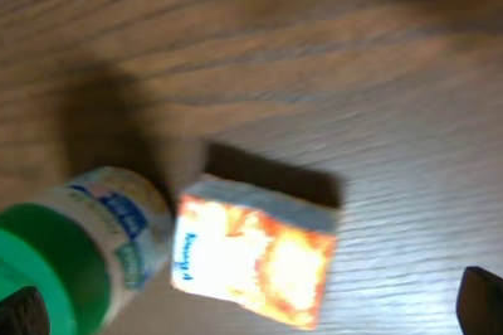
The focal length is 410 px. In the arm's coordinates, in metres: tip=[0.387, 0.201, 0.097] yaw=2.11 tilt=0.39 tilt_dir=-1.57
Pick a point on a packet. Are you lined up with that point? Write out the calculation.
Packet: at (254, 234)
Going straight down, the gripper lands at: (317, 190)
Error right in the picture ≈ -0.021 m
Error up in the picture ≈ -0.014 m
Picture right, in the arm's axes = (cos(yaw), sin(yaw)) = (cos(2.11), sin(2.11)) = (-0.513, 0.858)
Picture up, in the arm's axes = (-sin(yaw), cos(yaw)) = (-0.858, -0.513)
Move = error right * picture right + error up * picture up = -0.021 * (-0.513, 0.858) + (-0.014) * (-0.858, -0.513) = (0.023, -0.011) m
Target = tip + move = (0.387, 0.201) + (0.023, -0.011) = (0.410, 0.190) m
Distance to move = sqrt(0.023^2 + (-0.011)^2) = 0.025 m
Lined up (within 0.02 m)? 0.025 >= 0.02, so no
